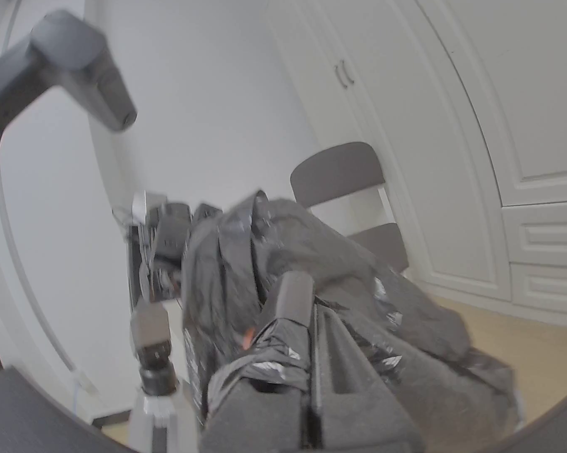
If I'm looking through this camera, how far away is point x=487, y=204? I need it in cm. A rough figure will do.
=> 46 cm.
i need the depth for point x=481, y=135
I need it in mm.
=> 390 mm.
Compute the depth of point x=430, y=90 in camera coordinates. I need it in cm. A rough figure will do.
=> 45 cm.
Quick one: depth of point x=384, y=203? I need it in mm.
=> 805 mm.
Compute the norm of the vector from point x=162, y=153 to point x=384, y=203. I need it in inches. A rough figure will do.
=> 44 in.
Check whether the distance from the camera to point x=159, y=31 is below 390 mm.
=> No.
